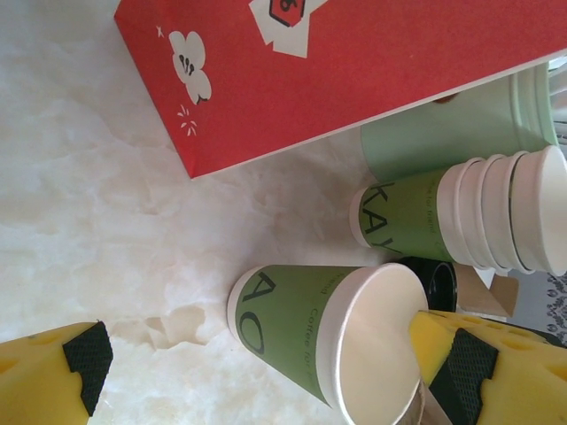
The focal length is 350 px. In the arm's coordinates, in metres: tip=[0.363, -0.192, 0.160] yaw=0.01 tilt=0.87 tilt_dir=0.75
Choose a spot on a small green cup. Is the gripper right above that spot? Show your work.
Small green cup: pixel (297, 323)
Where the gripper would land: (117, 288)
Gap right in the image ≈ 0.067 m
Gap up in the image ≈ -0.015 m
Image right, in the arm's axes = (cos(yaw), sin(yaw)) = (cos(0.01), sin(0.01)) = (1.000, 0.010)
Image up, in the arm's axes = (-sin(yaw), cos(yaw)) = (-0.010, 1.000)
Move = gap right × image right + gap up × image up = 0.067 × (1.000, 0.010) + (-0.015) × (-0.010, 1.000) = (0.067, -0.014) m
New position = tip + move = (0.363, -0.192) + (0.067, -0.014) = (0.430, -0.206) m
Distance to move = √(0.067² + (-0.014)²) = 0.068 m
Lined up (within 0.02 m)? 0.068 ≥ 0.02, so no
